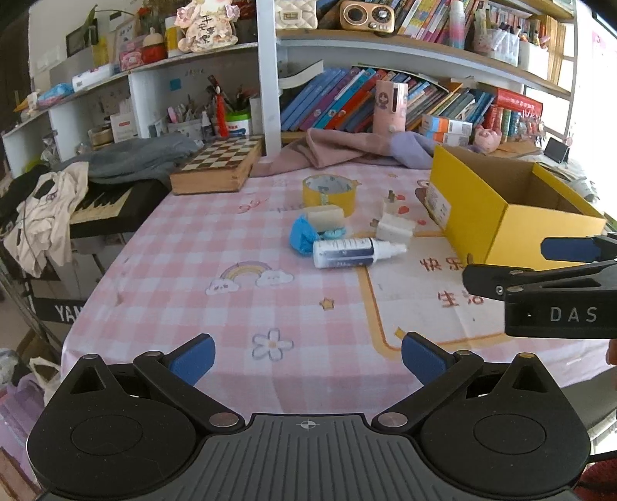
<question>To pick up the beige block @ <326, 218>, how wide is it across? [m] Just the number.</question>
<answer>0.055</answer>
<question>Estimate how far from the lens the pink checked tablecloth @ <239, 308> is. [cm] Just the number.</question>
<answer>31.1</answer>
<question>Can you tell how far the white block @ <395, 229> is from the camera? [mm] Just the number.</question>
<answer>386</answer>
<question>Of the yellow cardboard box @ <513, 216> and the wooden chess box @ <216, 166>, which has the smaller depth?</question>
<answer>yellow cardboard box</answer>
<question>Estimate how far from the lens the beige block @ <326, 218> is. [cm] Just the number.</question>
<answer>40.0</answer>
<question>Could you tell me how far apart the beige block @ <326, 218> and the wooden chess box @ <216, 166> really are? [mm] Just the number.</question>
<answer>277</answer>
